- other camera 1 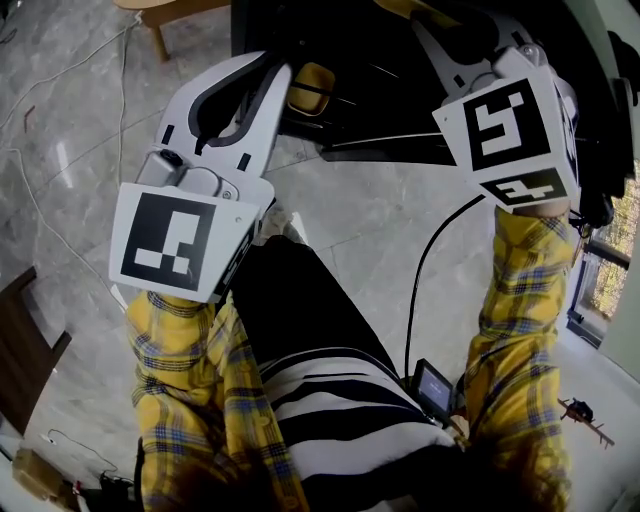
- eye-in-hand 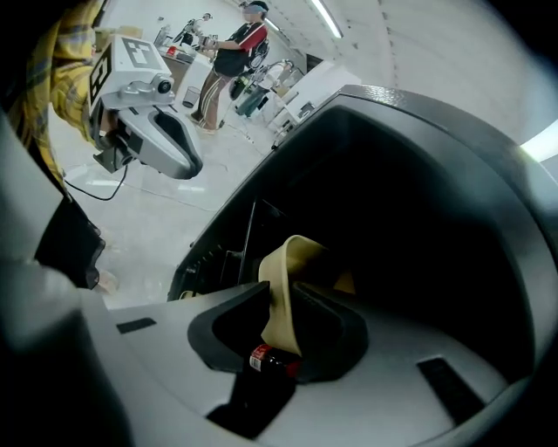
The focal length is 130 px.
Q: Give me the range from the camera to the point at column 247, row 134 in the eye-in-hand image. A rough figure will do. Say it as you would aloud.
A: Two thousand one hundred two millimetres
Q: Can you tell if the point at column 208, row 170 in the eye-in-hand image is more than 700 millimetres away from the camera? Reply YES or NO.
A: YES
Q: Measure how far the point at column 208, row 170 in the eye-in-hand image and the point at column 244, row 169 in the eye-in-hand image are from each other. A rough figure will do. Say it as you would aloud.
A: Five hundred ten millimetres
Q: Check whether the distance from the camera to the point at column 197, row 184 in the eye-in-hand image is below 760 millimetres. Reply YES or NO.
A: NO
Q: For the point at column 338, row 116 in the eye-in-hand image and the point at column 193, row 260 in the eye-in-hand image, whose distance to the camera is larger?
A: The point at column 193, row 260 in the eye-in-hand image
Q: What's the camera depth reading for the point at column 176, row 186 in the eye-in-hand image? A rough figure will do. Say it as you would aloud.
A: Eight hundred sixty-five millimetres
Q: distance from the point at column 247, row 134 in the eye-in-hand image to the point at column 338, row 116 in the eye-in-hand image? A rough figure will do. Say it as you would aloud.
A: Two thousand five hundred seventy-eight millimetres
